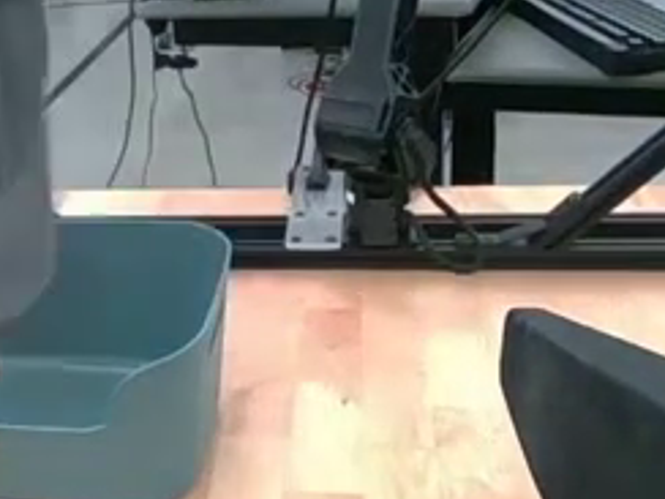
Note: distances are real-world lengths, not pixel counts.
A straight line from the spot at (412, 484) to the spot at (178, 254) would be 21.4 cm long.
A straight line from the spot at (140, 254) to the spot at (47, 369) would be 12.1 cm long.
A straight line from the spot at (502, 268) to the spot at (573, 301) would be 7.1 cm long.
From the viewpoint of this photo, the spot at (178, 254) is 62.2 cm away.
